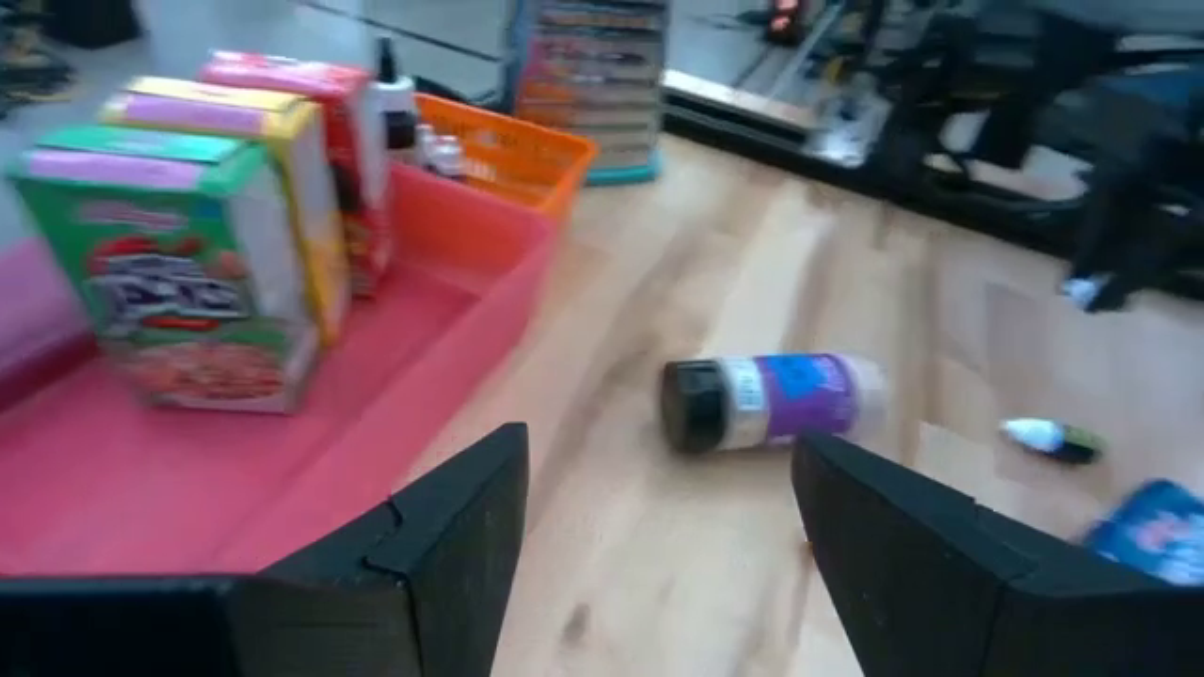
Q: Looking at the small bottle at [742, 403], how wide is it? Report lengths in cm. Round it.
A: 4 centimetres
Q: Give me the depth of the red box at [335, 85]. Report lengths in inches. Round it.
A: 11 inches
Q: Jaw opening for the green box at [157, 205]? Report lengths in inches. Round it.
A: 4 inches
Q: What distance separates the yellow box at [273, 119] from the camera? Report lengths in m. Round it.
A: 0.25 metres
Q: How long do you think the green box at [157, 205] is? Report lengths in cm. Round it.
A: 13 centimetres
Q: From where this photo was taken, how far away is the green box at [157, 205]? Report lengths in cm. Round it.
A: 22 centimetres
